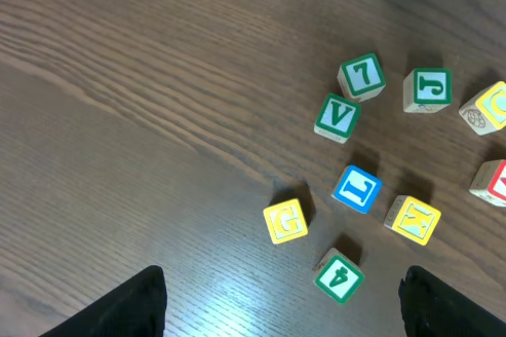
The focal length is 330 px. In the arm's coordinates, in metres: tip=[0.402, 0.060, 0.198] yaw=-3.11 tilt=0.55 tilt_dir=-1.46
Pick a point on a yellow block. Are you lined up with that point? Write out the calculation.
Yellow block: at (283, 214)
Going straight down, the gripper lands at: (288, 229)
Error right in the image ≈ -0.005 m
Error up in the image ≈ 0.012 m
Image right, in the arm's axes = (cos(yaw), sin(yaw)) = (cos(-3.11), sin(-3.11)) = (-1.000, -0.032)
Image up, in the arm's axes = (-sin(yaw), cos(yaw)) = (0.032, -1.000)
Move = error right × image right + error up × image up = -0.005 × (-1.000, -0.032) + 0.012 × (0.032, -1.000) = (0.005, -0.012) m
Target = tip + move = (0.402, 0.060) + (0.005, -0.012) = (0.407, 0.048) m
Distance to move = √(0.005² + (-0.012)²) = 0.013 m
Lined up (within 0.02 m)? 0.013 < 0.02, so yes
